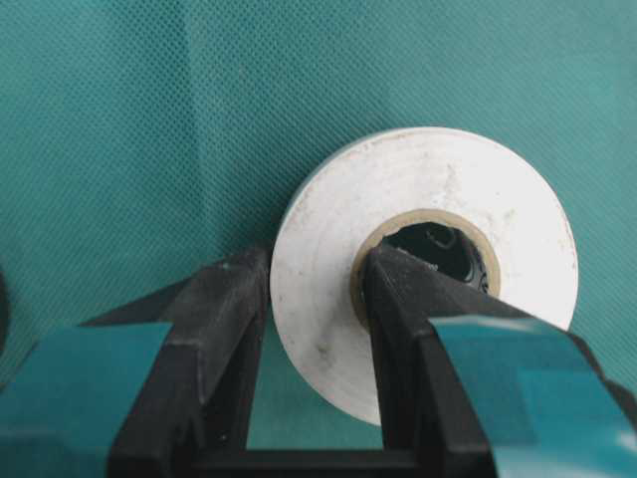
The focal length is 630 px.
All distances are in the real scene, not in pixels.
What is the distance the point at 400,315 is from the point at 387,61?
94 mm

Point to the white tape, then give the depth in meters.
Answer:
(428,199), 0.141 meters

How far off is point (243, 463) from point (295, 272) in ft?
0.218

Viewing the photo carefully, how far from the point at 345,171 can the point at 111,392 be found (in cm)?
7.6

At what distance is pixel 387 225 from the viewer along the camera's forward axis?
142 millimetres

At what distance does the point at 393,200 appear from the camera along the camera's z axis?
0.141 metres

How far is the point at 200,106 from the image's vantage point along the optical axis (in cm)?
17.1

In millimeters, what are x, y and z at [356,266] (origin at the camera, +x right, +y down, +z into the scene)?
(10, 7, 144)

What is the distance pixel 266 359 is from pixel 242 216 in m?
0.042

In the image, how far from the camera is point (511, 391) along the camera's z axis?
7.8 cm

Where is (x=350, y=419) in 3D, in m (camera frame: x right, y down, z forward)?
(0.012, 0.055, 0.187)

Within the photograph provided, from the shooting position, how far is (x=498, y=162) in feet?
0.459

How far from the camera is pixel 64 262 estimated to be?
6.93 inches

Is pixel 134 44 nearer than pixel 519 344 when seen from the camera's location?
No

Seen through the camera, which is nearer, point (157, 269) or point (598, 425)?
point (598, 425)

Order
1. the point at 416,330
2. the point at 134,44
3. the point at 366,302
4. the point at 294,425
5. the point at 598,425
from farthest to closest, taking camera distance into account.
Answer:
the point at 294,425 → the point at 134,44 → the point at 366,302 → the point at 416,330 → the point at 598,425

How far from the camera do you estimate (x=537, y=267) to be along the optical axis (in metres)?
0.144

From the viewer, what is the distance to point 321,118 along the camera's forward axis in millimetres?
174
